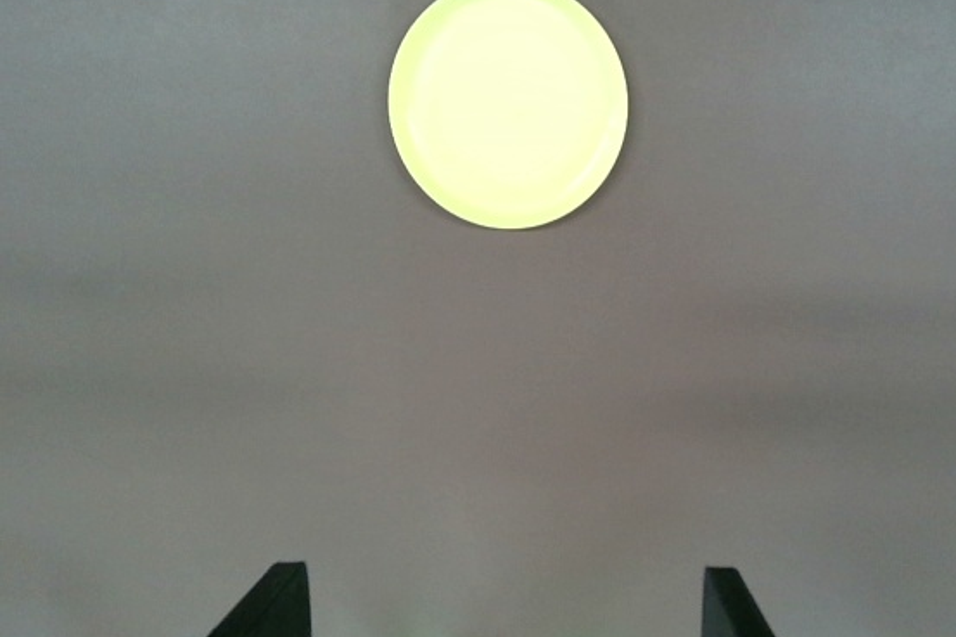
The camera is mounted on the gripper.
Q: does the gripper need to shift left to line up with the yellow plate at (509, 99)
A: Yes
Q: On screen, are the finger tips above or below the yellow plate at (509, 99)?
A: Below
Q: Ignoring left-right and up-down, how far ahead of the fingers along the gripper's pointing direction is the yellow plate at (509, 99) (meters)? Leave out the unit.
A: 0.393
